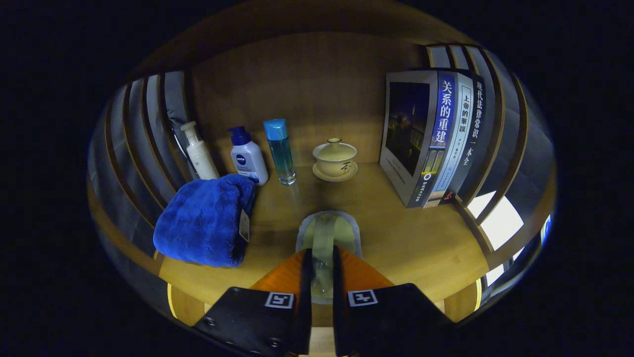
(1) Compute the depth of the surface at (212,181) in camera coordinates.
a) 26.0 in
b) 16.2 in
c) 10.1 in
Solution: c)
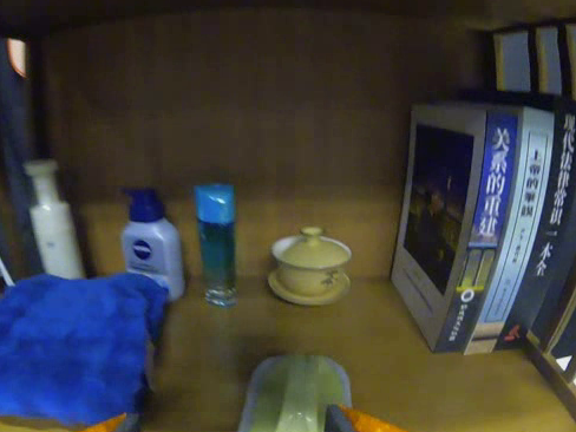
(2) Compute the depth of the soap dish at (290,423) in camera coordinates.
a) 2.1 in
b) 7.9 in
c) 4.1 in
Solution: b)
